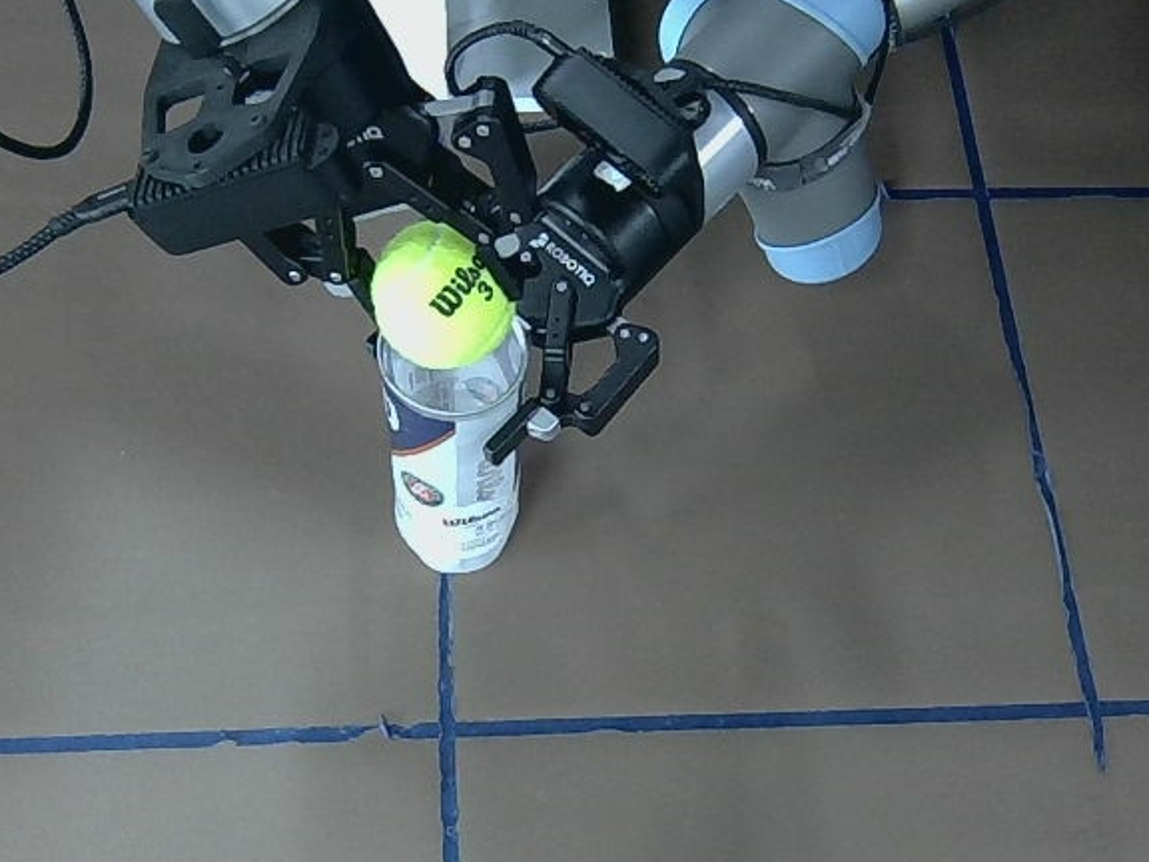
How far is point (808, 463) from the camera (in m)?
0.92
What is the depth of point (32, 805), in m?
0.81
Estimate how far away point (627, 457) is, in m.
0.92
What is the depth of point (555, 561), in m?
0.89
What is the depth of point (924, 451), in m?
0.93
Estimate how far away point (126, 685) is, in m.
0.84
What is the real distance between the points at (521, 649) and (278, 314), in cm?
29.8
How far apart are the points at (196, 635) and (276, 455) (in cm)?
13.4
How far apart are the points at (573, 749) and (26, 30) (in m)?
0.69
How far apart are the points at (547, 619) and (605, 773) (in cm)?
10.5
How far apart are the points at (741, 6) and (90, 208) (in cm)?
39.0
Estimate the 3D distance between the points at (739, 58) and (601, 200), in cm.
10.6
